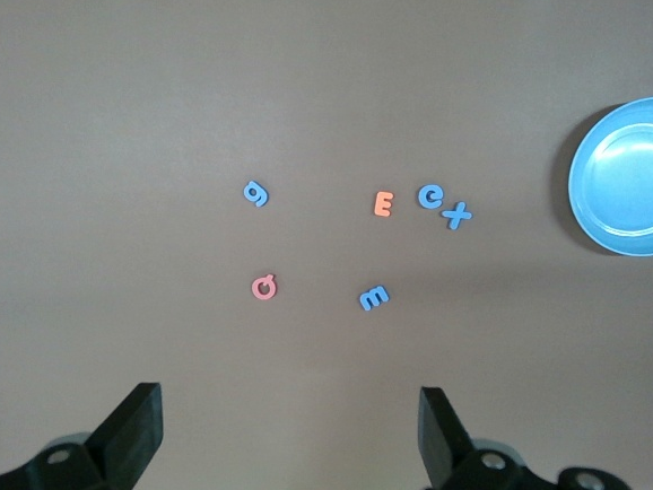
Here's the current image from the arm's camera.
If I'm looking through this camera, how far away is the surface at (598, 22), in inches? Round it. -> About 22 inches.
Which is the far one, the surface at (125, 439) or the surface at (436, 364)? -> The surface at (436, 364).
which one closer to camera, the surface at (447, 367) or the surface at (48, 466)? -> The surface at (48, 466).
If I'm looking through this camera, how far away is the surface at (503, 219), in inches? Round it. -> About 23 inches.
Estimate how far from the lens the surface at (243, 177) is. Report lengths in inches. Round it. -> About 24 inches.
